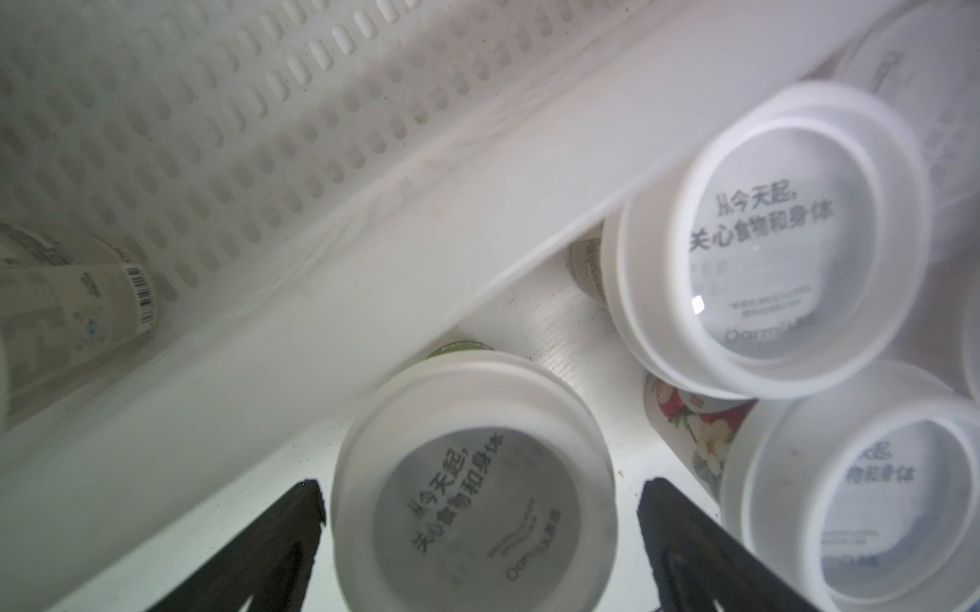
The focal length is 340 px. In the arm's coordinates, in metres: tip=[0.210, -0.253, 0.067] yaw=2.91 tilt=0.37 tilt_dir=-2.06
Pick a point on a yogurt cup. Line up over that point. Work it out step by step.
Yogurt cup: pixel (474, 500)
Spot straight below the gripper: (484, 495)
Error right in the picture ~ -0.003 m
Error up in the picture ~ 0.004 m
Picture right, in the arm's axes = (cos(yaw), sin(yaw)) = (cos(2.91), sin(2.91)) = (-0.973, 0.230)
Picture up, in the arm's axes = (-sin(yaw), cos(yaw)) = (-0.230, -0.973)
Move = error right * picture right + error up * picture up = -0.003 * (-0.973, 0.230) + 0.004 * (-0.230, -0.973) = (0.002, -0.005) m
New position = tip + move = (0.210, -0.253) + (0.002, -0.005) = (0.212, -0.258) m
Distance to move = sqrt(0.002**2 + (-0.005)**2) = 0.005 m
Already lined up (within 0.02 m)? 0.005 < 0.02, so yes
